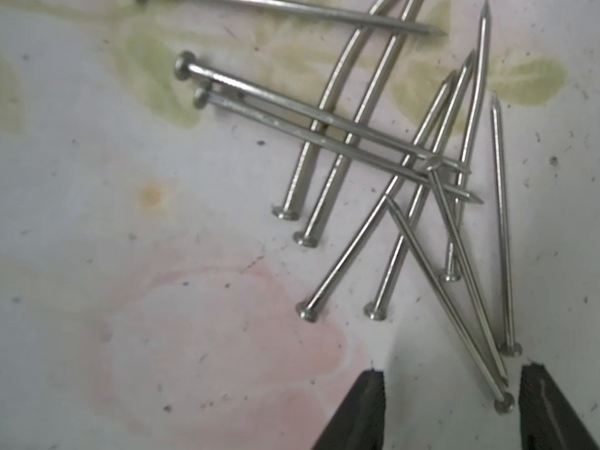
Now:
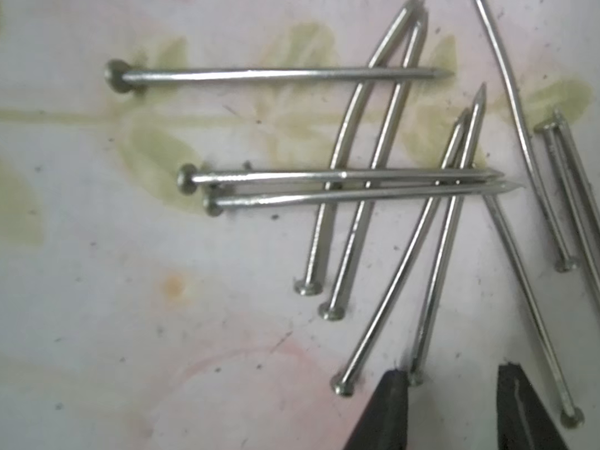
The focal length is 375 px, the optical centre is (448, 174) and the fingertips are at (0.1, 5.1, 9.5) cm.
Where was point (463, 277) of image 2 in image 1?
[433, 226]
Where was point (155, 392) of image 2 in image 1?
[119, 298]
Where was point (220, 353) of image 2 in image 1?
[190, 268]
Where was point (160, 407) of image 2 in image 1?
[122, 313]
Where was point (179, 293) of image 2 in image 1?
[156, 202]
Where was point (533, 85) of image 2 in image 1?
[516, 59]
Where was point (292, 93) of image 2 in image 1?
[292, 27]
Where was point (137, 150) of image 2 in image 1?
[131, 56]
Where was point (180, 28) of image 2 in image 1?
out of view
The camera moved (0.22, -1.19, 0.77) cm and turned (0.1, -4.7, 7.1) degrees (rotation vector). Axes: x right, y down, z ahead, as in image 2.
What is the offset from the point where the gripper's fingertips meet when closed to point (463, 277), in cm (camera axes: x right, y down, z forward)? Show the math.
Same point in image 1: (433, 226)
Lens distortion: small
Without the rotation = (433, 226) rotated by (-0.1, 4.7, -7.1) degrees = (470, 226)
Shift in y = 226 − 277 = -51 px
Pixels from centre = 226 − 174 = 52 px
Depth = (focal length × move down − pixels from centre × move ahead) ÷ shift = (375 × (-1.19) − 52 × 0.77) ÷ (-51) = (-446.25 − 40.04) ÷ (-51) = -486.29 ÷ (-51) = 9.5 cm
Right of the camera ≈ 0.4 cm
Down from the camera ≈ 2.4 cm
Offset = (right, down, depth) − fingertips = (0.4, 2.4, 9.5) − (0.1, 5.1, 9.5) = (0.3, -2.7, 0.0) cm
Between the fingers? no
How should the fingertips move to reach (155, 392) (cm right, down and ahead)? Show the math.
Same point in image 1: (119, 298)
Lens distortion: small, but non-square pixels can throw off triangulation
Depth by eye ≈ 9.4 cm
Right of the camera ≈ -7.3 cm
Down from the camera ≈ 5.1 cm
Offset = (right, down, depth) − fingertips = (-7.3, 5.1, 9.4) − (0.1, 5.1, 9.5) = (-7.4, 0.0, -0.1) cm
Between the fingers? no
